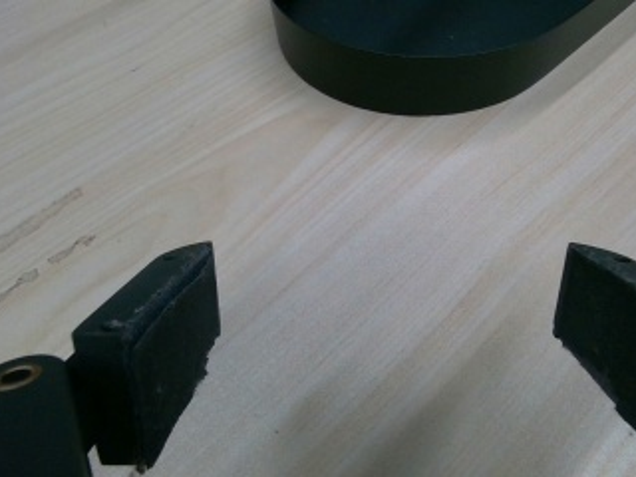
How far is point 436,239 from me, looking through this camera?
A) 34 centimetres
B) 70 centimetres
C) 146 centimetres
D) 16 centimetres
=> D
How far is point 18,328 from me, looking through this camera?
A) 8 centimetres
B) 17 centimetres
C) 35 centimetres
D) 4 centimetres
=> B
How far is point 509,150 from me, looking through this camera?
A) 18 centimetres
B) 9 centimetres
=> A
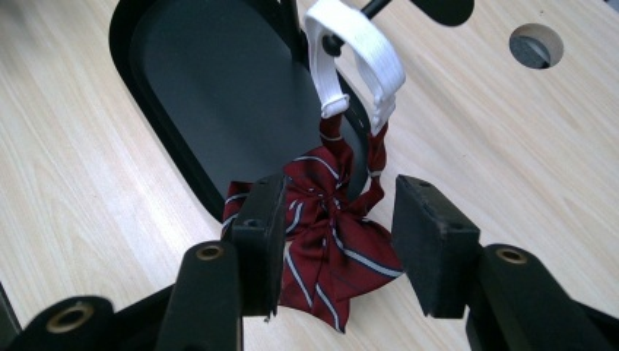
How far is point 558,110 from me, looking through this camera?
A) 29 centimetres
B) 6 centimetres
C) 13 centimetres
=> A
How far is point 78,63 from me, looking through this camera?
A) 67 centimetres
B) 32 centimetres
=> B
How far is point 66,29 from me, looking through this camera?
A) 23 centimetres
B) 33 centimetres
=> B
